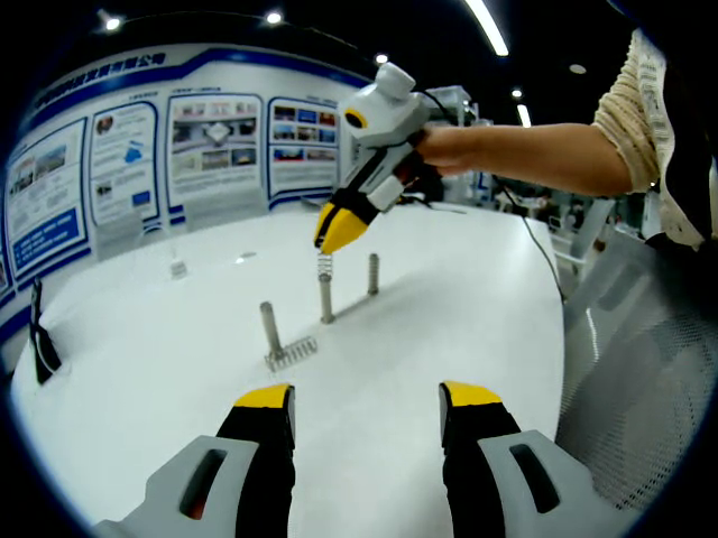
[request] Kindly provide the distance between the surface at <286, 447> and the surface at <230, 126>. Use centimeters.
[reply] approximately 237.9cm
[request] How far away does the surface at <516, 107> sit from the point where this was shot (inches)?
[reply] approximately 111.0in
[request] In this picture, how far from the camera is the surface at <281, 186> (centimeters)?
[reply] approximately 221.7cm
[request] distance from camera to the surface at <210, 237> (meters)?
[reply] approximately 0.711m
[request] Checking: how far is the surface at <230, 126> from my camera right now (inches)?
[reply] approximately 62.7in
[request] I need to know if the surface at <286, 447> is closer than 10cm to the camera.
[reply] yep
